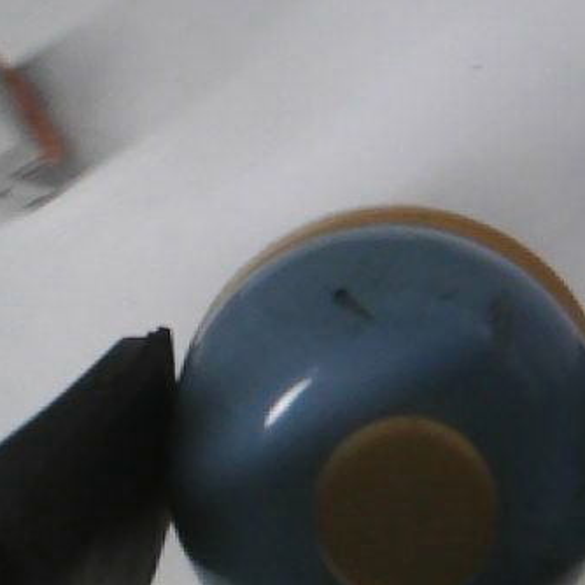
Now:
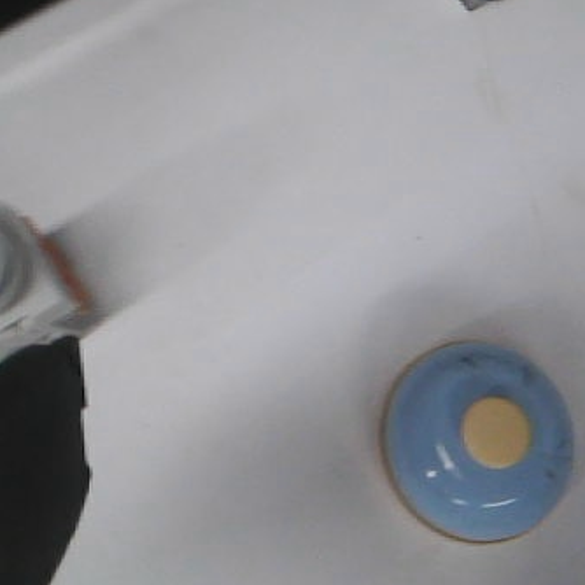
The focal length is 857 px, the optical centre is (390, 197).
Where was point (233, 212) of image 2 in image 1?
[244, 37]
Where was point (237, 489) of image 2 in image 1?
hidden
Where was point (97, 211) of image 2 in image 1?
[73, 36]
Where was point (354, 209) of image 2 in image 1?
[395, 32]
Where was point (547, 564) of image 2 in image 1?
out of view
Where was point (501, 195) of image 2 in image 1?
[582, 11]
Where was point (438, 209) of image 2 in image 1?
[502, 30]
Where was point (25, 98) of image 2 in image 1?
out of view
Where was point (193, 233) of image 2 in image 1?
[194, 64]
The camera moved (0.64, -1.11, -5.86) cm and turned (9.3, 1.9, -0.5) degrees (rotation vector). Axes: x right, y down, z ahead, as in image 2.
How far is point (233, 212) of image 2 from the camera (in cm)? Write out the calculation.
Same point in image 1: (244, 37)
Lens distortion: small
Without the rotation = (244, 37) rotated by (-9.3, -1.9, 0.5) degrees = (218, 176)
Disparity in y = 176 − 212 = -36 px
Pixels from centre = 176 − 197 = -21 px
Depth = (focal length × move down − pixels from centre × move ahead) ÷ disparity = (857 × (-1.11) − (-21) × (-5.86)) ÷ (-36) = (-951.27 − 123.06) ÷ (-36) = -1074.33 ÷ (-36) = 29.8 cm
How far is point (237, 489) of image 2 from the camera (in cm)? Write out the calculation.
Same point in image 1: hidden, so can't triangulate
Depth by eye ≈ 27.1 cm
